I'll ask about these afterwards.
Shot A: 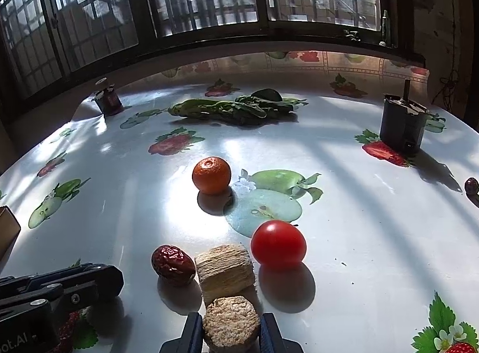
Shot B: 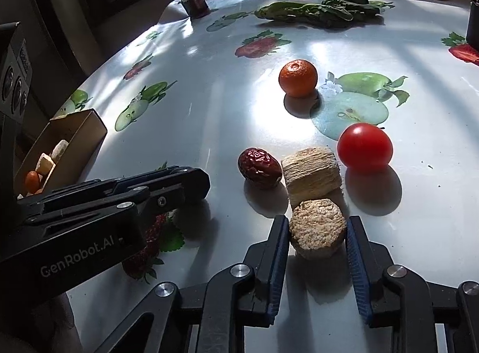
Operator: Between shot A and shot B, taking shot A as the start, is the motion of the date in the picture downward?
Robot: No.
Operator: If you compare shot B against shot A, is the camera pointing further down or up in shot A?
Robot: Up.
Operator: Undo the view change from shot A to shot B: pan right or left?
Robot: Right.
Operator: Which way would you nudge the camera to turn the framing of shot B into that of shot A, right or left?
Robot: Right.
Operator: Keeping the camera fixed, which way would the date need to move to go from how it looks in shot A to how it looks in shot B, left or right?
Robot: Right.
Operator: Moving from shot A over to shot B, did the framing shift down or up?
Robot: Down.
